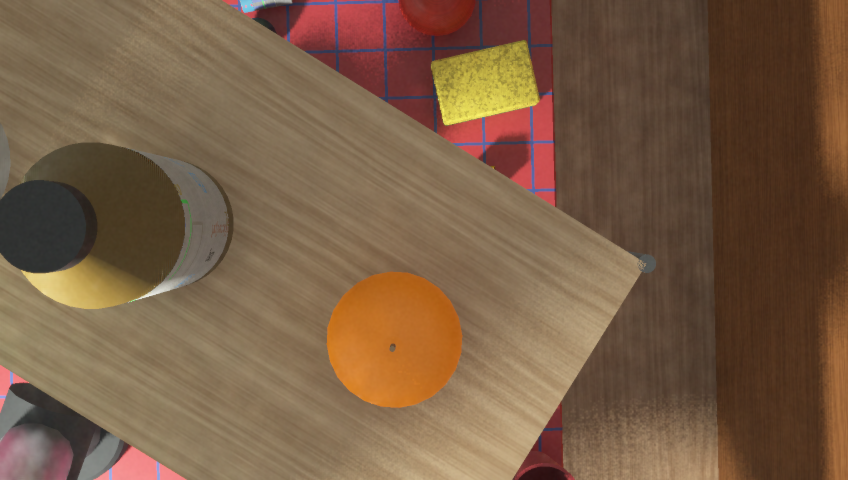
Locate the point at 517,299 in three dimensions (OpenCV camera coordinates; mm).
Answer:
(45, 29, 552)

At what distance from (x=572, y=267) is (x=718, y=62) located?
142.3cm

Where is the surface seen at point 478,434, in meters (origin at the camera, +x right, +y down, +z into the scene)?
(0.026, 0.095, 0.554)

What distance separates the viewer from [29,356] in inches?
21.77

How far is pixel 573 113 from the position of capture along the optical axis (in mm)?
1942

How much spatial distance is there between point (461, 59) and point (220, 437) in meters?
0.641

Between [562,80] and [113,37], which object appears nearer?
[113,37]

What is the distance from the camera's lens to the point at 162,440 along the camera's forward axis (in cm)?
55.4

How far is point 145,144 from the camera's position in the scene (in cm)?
55.1

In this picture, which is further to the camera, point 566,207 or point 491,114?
point 566,207

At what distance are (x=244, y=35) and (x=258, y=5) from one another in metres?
0.601

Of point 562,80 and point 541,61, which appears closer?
point 541,61

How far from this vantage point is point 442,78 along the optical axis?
3.666 feet

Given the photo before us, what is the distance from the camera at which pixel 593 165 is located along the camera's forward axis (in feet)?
6.378

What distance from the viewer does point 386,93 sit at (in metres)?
1.153

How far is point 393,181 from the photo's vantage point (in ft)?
1.808

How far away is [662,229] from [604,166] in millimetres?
146
